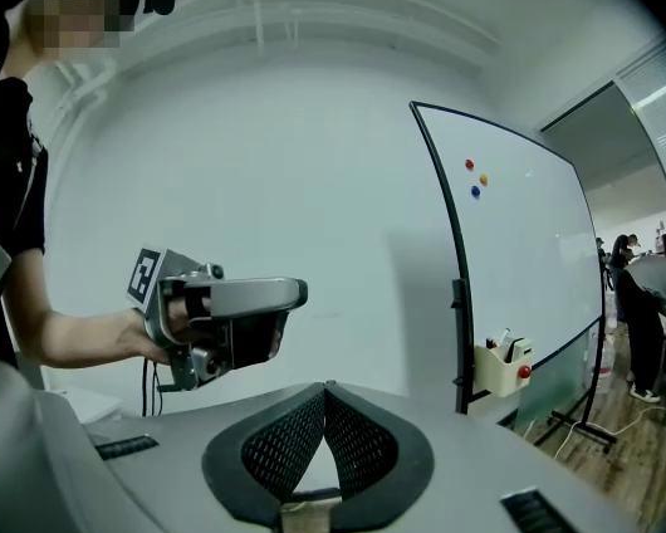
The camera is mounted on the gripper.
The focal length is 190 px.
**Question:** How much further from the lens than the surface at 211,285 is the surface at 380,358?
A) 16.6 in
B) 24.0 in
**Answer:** B)

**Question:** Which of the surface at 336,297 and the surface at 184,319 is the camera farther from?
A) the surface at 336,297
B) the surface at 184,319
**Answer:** A)

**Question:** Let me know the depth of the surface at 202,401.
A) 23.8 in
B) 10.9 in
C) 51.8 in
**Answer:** A)

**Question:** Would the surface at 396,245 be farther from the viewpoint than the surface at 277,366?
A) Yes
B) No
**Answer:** A)

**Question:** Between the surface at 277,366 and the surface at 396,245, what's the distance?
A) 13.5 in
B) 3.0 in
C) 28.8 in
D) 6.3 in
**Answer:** C)

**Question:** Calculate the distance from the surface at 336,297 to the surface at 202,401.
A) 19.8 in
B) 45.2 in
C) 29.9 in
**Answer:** C)

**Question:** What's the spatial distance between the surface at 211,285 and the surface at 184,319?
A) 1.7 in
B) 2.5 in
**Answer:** A)

